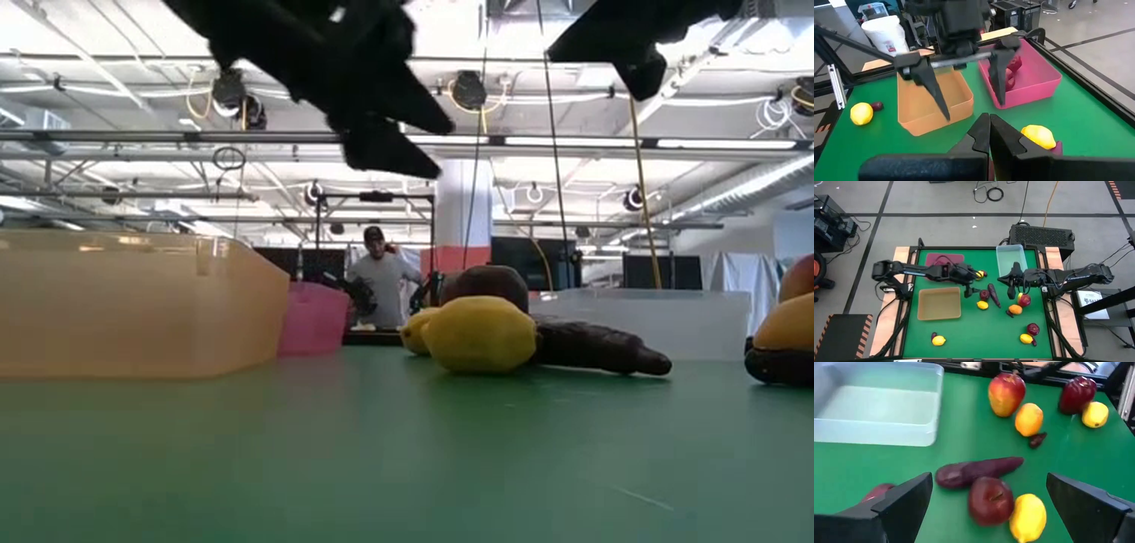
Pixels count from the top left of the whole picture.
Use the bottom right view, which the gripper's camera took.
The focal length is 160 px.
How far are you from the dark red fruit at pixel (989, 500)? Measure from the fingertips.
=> Distance is 10.2 cm.
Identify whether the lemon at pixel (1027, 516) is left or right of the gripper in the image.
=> Right, that's it.
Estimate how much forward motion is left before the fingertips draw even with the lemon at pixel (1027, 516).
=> Around 8.6 cm to go.
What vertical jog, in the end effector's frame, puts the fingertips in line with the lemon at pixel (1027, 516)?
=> Estimate: 10.2 cm down.
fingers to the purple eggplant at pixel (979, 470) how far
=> 15.0 cm away.
